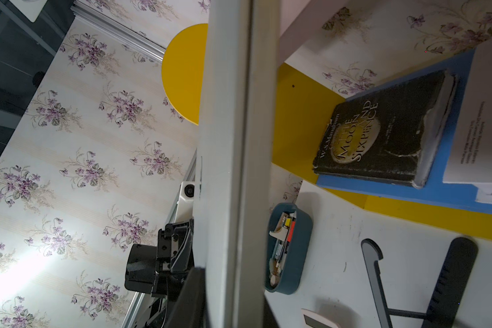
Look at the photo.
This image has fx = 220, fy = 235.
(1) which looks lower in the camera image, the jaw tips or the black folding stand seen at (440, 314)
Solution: In the camera image, the black folding stand seen at (440, 314) appears lower than the jaw tips.
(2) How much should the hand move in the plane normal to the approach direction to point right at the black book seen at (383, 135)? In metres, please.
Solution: Go 0.25 metres right and 0.04 metres down.
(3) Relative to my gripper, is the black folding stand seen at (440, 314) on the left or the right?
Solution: right
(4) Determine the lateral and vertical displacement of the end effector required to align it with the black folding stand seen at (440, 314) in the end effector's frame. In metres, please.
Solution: Shift 0.32 metres right and 0.25 metres down.
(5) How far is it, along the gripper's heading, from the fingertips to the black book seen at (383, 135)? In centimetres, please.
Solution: 26 centimetres ahead.
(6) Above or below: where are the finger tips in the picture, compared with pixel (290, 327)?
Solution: The finger tips appear above pixel (290, 327) in the picture.
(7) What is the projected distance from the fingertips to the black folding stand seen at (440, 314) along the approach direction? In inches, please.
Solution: Still 5 inches.
